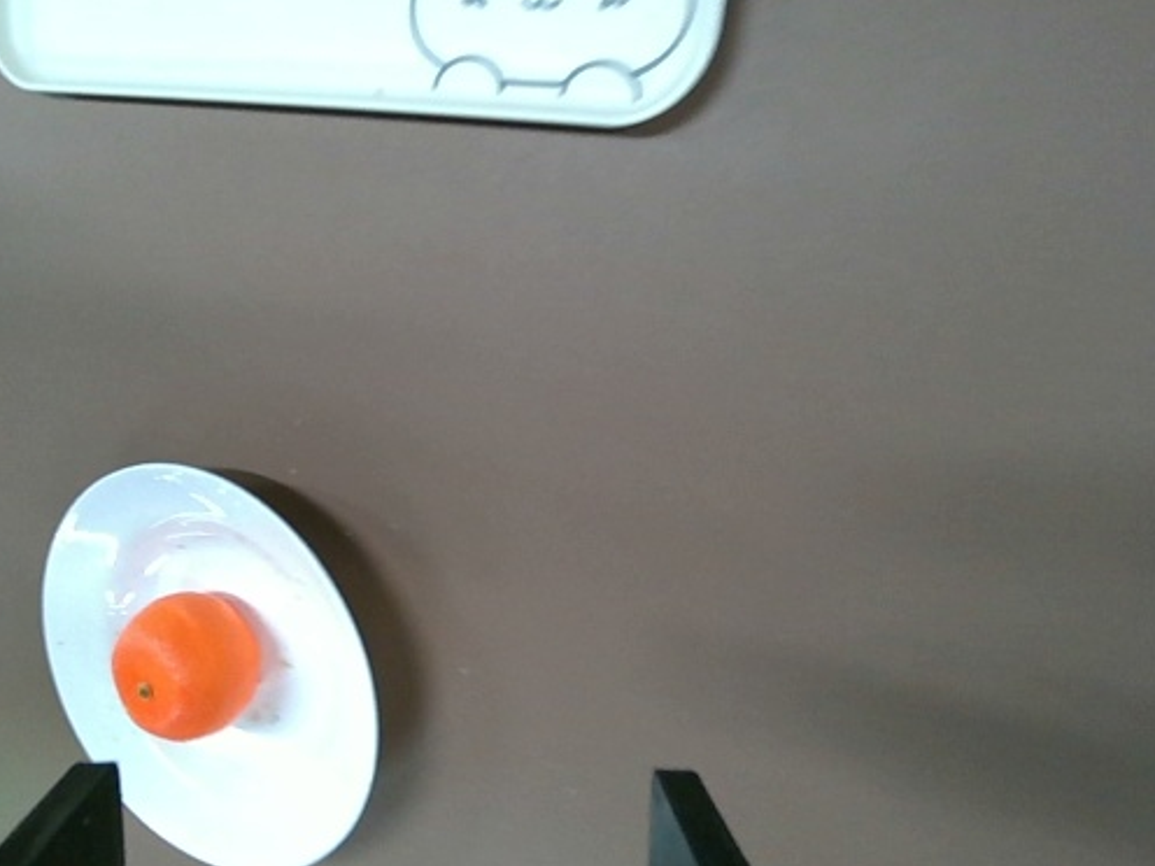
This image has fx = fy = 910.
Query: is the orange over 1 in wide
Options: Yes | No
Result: Yes
